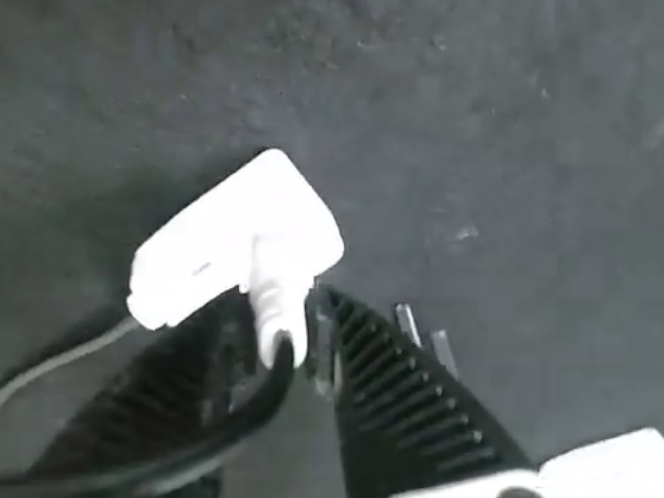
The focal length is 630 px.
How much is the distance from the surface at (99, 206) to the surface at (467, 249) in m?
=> 0.11
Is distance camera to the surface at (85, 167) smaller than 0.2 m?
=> yes
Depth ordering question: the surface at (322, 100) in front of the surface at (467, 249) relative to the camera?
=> yes
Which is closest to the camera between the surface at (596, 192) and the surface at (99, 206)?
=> surface at (99, 206)
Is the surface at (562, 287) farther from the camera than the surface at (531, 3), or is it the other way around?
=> surface at (562, 287)
